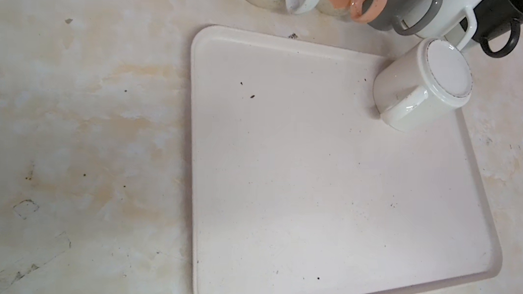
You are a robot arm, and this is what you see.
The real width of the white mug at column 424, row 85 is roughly 77 millimeters.
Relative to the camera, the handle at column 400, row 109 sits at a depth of 369 millimeters.
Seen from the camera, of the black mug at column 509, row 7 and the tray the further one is the black mug.
